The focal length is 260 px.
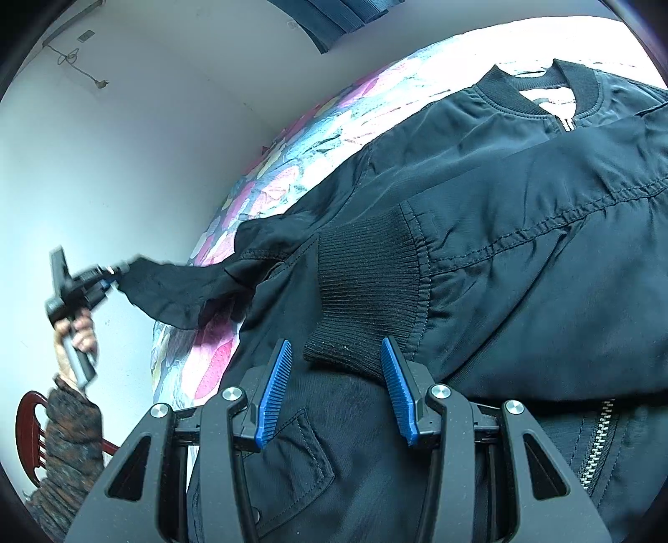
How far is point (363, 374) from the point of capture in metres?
0.14

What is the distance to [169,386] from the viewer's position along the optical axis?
0.34 metres

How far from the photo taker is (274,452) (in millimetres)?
138

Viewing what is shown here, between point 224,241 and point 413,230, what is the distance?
48.8 cm

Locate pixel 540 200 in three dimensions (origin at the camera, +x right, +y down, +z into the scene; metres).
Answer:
(0.113, -0.045, 0.109)

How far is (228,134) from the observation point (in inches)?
37.88

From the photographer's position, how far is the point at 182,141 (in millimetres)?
832

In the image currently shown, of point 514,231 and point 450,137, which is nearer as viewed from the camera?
point 514,231

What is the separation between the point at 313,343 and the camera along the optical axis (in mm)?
159

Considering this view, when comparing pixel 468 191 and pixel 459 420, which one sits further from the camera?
pixel 468 191

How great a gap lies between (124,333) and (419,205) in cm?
103.2

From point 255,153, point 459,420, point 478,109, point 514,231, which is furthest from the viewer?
point 255,153

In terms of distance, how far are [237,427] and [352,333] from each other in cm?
9.5

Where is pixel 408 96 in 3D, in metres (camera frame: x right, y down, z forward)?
(0.106, -0.282, 0.315)

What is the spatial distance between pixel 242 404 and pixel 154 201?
3.481ft

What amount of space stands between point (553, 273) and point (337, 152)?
35.1cm

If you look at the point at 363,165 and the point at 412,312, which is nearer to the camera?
the point at 412,312

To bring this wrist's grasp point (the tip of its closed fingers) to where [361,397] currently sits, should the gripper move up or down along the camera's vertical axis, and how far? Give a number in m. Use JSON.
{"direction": "down", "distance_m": 0.026}

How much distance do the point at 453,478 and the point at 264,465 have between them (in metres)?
0.14

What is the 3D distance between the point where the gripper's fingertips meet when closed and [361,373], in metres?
0.02

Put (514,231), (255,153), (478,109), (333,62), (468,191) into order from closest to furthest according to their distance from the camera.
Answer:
1. (514,231)
2. (468,191)
3. (478,109)
4. (333,62)
5. (255,153)

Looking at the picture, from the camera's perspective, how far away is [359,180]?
24.8 centimetres

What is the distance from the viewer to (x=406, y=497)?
0.08 meters

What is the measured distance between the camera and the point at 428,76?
0.30 meters

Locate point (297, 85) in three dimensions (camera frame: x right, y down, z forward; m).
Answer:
(-0.166, -0.772, 0.804)

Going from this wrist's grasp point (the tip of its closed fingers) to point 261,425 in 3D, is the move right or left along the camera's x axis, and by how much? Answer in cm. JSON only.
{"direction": "left", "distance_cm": 2.4}

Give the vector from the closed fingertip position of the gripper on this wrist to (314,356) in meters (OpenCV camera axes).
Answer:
(-0.016, 0.010, 0.027)
